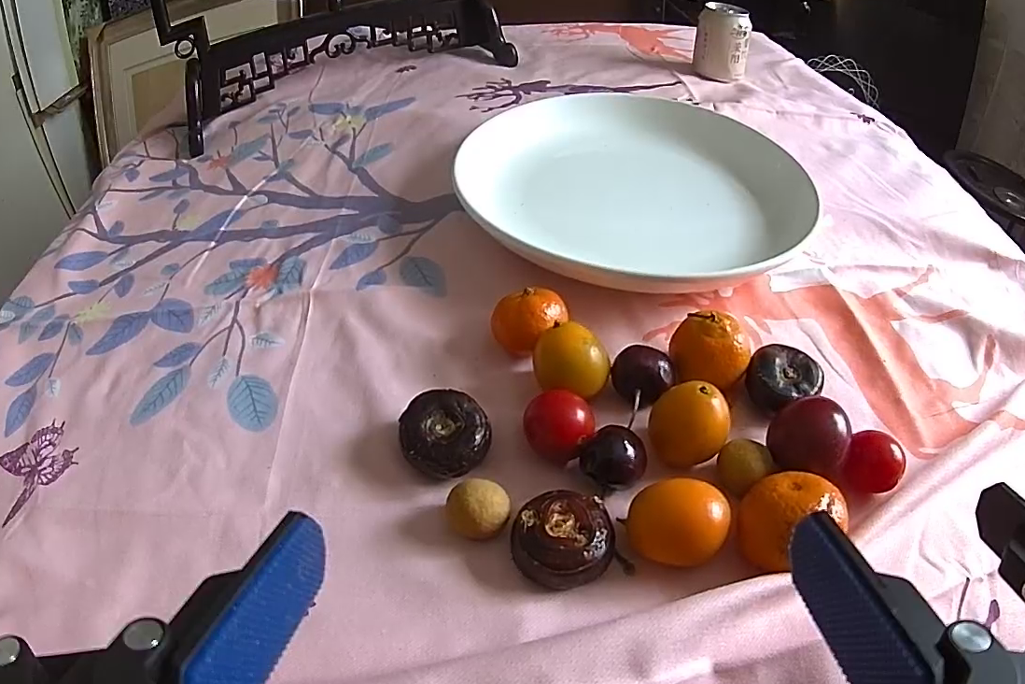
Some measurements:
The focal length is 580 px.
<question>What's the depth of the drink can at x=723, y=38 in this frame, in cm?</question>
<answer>approx. 57.0 cm</answer>
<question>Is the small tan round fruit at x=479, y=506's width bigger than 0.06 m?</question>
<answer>no</answer>
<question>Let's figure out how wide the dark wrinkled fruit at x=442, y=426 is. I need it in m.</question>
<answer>approx. 0.040 m</answer>
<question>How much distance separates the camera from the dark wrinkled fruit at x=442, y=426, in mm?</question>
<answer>approx. 241 mm</answer>
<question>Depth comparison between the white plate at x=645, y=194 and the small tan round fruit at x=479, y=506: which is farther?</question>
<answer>the white plate</answer>
